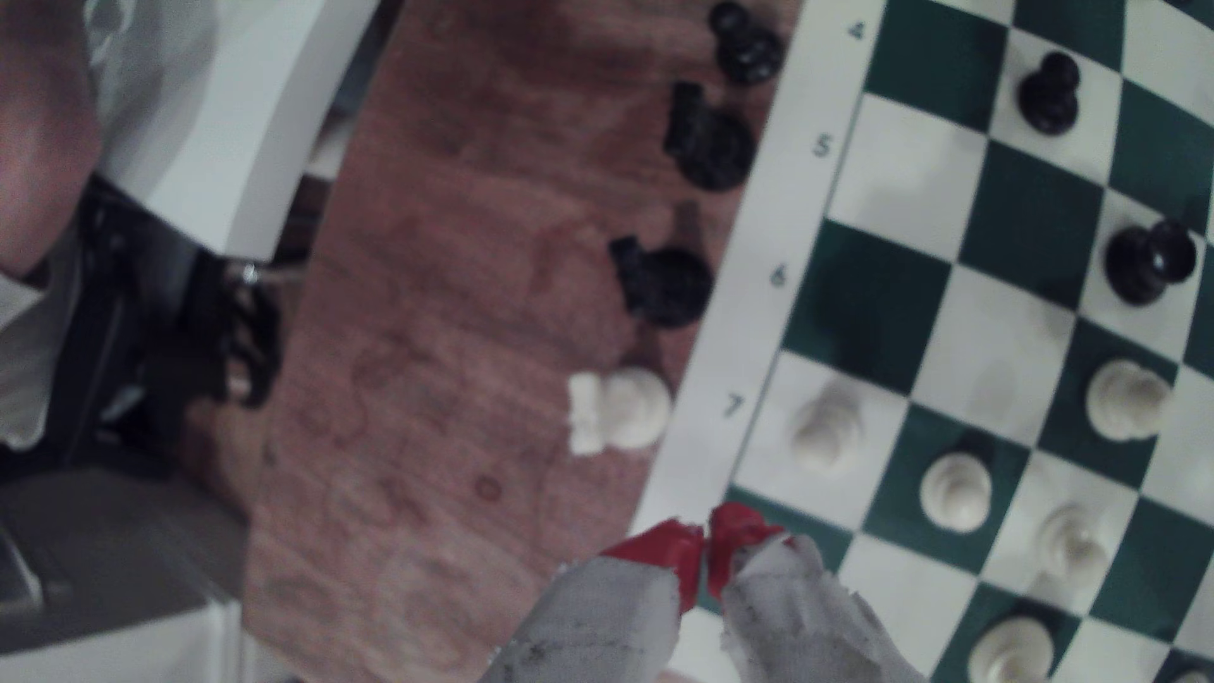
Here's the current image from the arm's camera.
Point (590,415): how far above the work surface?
3.6 centimetres
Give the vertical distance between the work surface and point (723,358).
0.0 centimetres
